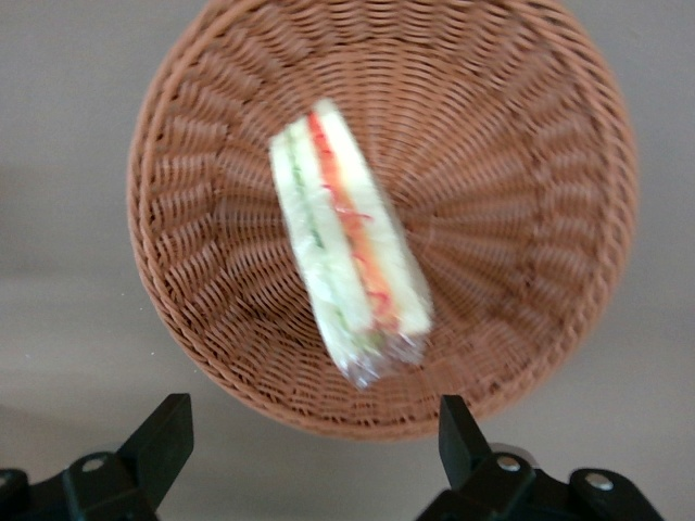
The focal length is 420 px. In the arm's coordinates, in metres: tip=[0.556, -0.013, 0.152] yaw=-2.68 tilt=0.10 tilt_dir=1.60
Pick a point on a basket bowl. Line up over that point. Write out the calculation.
Basket bowl: pixel (512, 207)
Going straight down, the gripper lands at: (341, 285)
Offset right in the image ≈ 0.115 m
Offset up in the image ≈ 0.057 m
Image right, in the arm's axes = (cos(yaw), sin(yaw)) = (cos(-2.68), sin(-2.68)) = (-0.895, -0.445)
Image up, in the arm's axes = (-sin(yaw), cos(yaw)) = (0.445, -0.895)
Move = offset right * image right + offset up * image up = 0.115 * (-0.895, -0.445) + 0.057 * (0.445, -0.895) = (-0.078, -0.102) m
New position = tip + move = (0.556, -0.013) + (-0.078, -0.102) = (0.478, -0.115) m
Distance to move = sqrt((-0.078)^2 + (-0.102)^2) = 0.128 m
Already lined up (within 0.02 m)? 0.128 >= 0.02, so no
